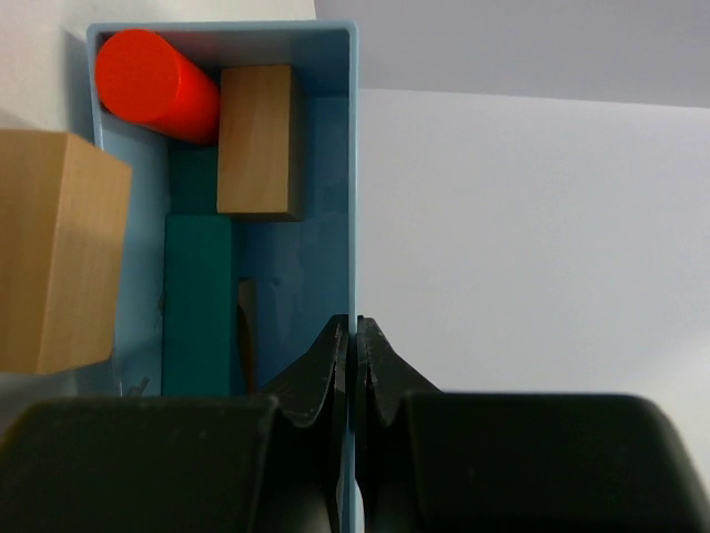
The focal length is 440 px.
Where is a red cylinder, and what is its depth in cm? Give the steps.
Location: (149, 83)
Opposite edges: (96, 61), (218, 105)
Apparent span = sqrt((218 - 96)**2 + (105 - 61)**2) = 130 px
True span ~ 3.6 cm
Depth = focal length * true span / apparent span = 440 * 3.6 / 130 = 12.2 cm
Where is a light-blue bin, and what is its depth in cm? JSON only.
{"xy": [302, 261], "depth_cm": 16.7}
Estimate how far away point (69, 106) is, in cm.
11.6
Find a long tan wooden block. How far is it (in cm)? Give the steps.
Location: (64, 191)
Opposite edges: (65, 133), (65, 369)
Apparent span = 369 - 133 = 236 px
True span ~ 5.2 cm
Depth = focal length * true span / apparent span = 440 * 5.2 / 236 = 9.7 cm
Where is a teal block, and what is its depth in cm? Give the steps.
Location: (203, 244)
Opposite edges: (164, 305), (236, 305)
Apparent span = 236 - 164 = 72 px
True span ~ 2.6 cm
Depth = focal length * true span / apparent span = 440 * 2.6 / 72 = 15.9 cm
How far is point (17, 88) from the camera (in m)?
0.099
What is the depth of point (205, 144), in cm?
15.8
